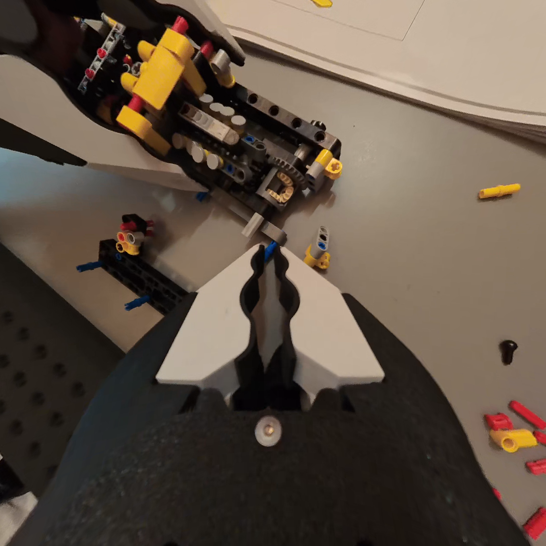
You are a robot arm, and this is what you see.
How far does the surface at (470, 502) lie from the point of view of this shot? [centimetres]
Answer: 4.3 centimetres, roughly.
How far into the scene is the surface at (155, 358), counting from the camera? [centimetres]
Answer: About 6.9 centimetres.
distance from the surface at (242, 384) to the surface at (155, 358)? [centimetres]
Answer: About 2.8 centimetres.
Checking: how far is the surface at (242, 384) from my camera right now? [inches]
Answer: The depth is 2.9 inches.
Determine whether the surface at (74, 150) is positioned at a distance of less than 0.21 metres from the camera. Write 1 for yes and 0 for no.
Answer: 1
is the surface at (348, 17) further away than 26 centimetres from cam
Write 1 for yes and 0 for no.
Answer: 0
